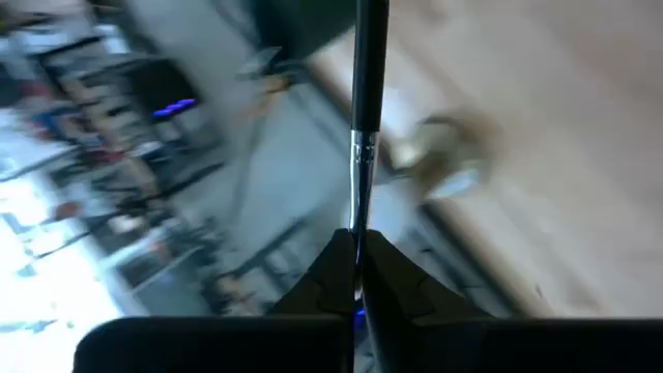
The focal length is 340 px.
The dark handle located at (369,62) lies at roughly 8 centimetres from the camera.
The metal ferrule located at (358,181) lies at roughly 9 centimetres from the camera.
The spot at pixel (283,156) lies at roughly 271 centimetres from the camera.
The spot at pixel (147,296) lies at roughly 311 centimetres from the camera.
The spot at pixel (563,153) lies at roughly 29 centimetres from the camera.
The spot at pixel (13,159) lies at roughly 276 centimetres from the camera.
